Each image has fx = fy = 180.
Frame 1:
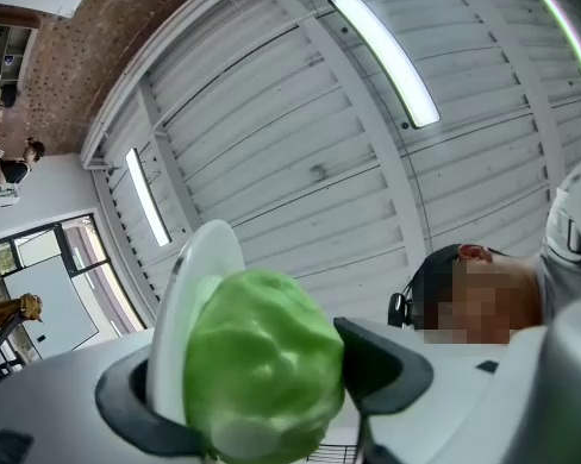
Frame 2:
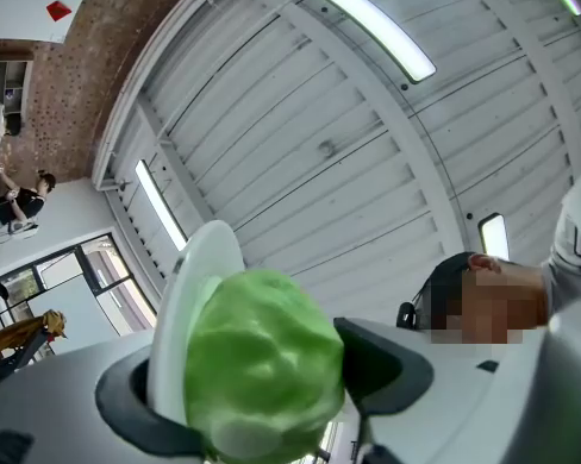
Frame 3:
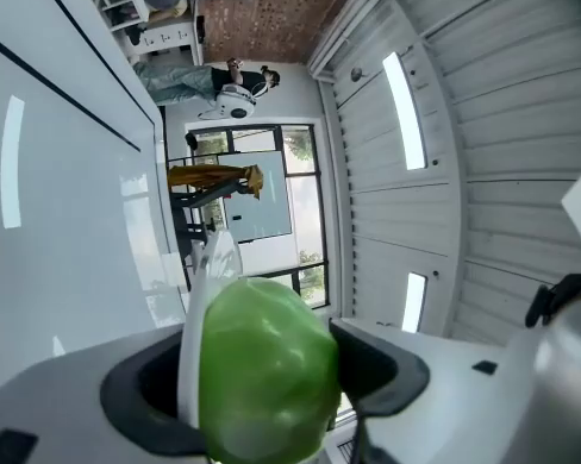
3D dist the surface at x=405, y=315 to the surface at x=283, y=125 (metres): 3.27
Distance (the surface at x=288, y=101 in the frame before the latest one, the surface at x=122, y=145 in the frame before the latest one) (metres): 2.83
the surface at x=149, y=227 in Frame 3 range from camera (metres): 0.22
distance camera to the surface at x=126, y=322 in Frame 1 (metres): 2.15
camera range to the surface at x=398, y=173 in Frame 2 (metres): 1.33
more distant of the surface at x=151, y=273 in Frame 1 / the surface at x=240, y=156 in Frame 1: surface at x=151, y=273 in Frame 1
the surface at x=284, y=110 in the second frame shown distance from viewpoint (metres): 1.40
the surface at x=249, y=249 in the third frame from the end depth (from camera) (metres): 1.83
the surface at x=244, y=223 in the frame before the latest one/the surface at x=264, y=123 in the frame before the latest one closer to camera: surface at x=264, y=123 in the frame before the latest one
